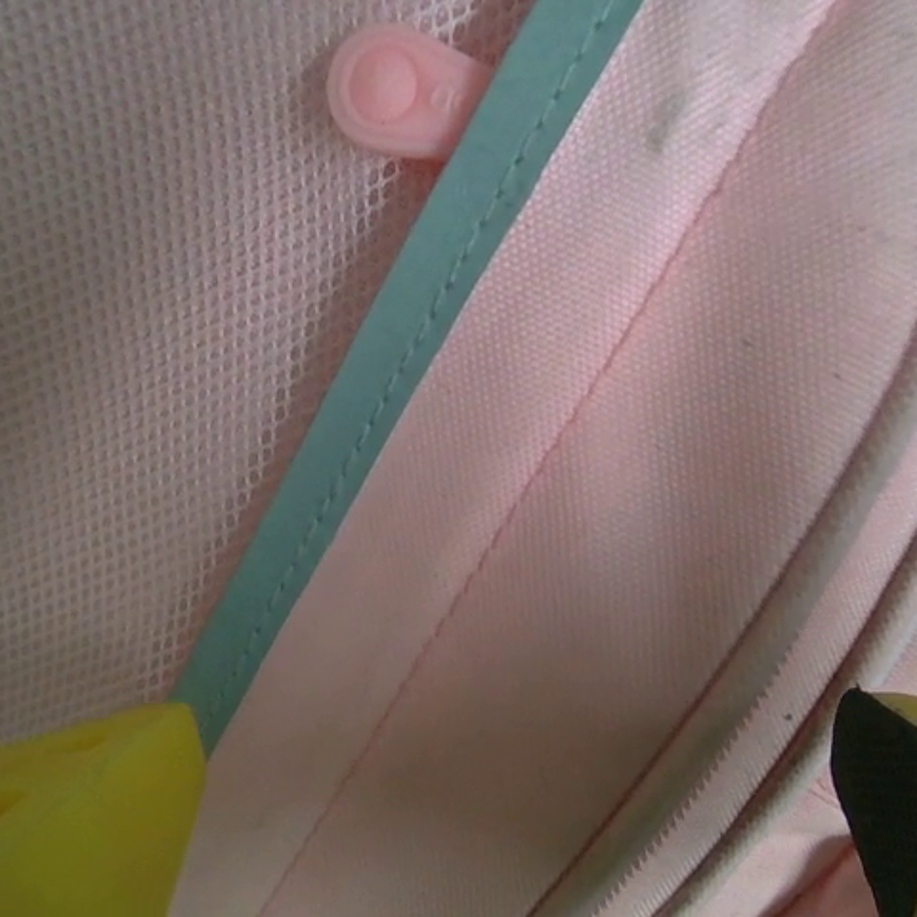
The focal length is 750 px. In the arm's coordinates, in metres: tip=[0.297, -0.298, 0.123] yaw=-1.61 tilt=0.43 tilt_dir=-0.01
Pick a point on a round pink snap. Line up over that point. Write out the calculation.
Round pink snap: pixel (394, 86)
Going straight down, the gripper lands at: (525, 703)
Gap right in the picture ~ -0.013 m
Gap up in the picture ~ 0.078 m
Picture right, in the arm's axes = (cos(yaw), sin(yaw)) = (cos(-1.61), sin(-1.61)) = (-0.039, -0.999)
Picture up, in the arm's axes = (-sin(yaw), cos(yaw)) = (0.999, -0.039)
Move = gap right * picture right + gap up * picture up = -0.013 * (-0.039, -0.999) + 0.078 * (0.999, -0.039) = (0.078, 0.010) m
Target = tip + move = (0.297, -0.298) + (0.078, 0.010) = (0.375, -0.288) m
Distance to move = sqrt(0.078**2 + 0.010**2) = 0.079 m
Already lined up (within 0.02 m)? 0.079 >= 0.02, so no
